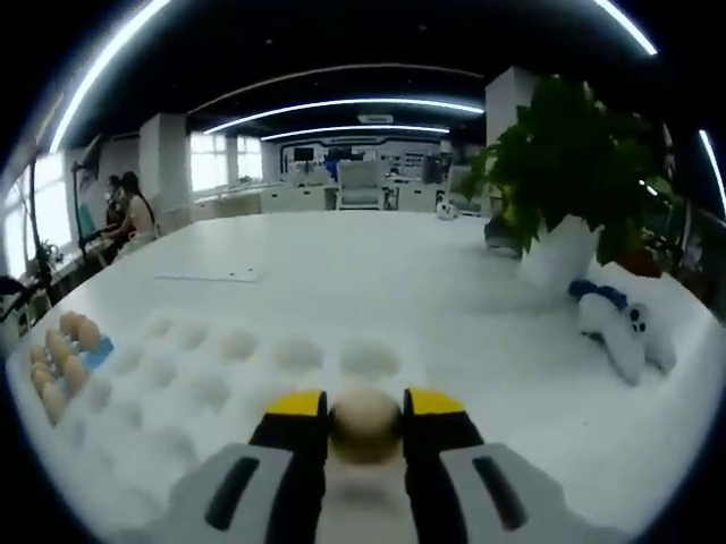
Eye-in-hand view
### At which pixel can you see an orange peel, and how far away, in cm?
I can't answer that: there isn't an orange peel in the photo.

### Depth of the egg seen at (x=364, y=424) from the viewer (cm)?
8.8 cm

